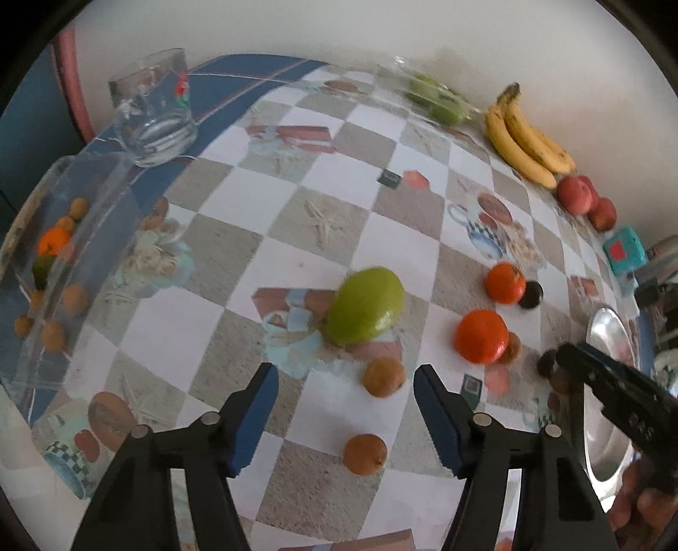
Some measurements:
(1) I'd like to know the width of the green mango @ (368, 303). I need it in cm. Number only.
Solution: 3.9
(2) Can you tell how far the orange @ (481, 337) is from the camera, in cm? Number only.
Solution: 15.5
